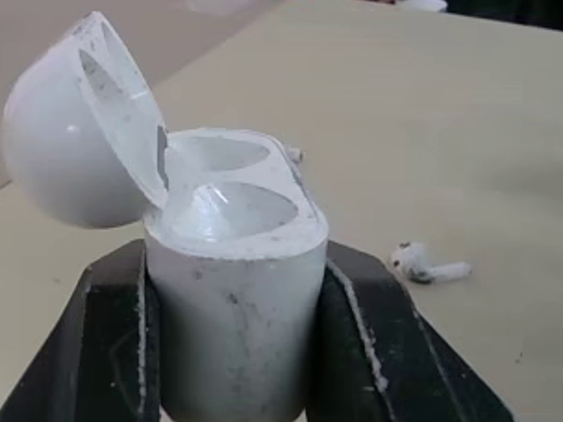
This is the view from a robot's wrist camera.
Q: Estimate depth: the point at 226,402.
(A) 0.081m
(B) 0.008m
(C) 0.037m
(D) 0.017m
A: A
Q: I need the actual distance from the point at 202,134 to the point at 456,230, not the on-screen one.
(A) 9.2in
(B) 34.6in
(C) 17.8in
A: A
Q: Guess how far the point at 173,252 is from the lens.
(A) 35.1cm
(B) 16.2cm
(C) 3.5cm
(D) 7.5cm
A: D
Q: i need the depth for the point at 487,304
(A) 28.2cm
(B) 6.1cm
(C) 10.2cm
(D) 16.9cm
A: A
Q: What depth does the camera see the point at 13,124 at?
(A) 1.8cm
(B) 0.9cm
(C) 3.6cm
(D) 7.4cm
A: D
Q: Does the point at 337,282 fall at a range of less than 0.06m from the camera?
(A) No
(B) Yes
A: A
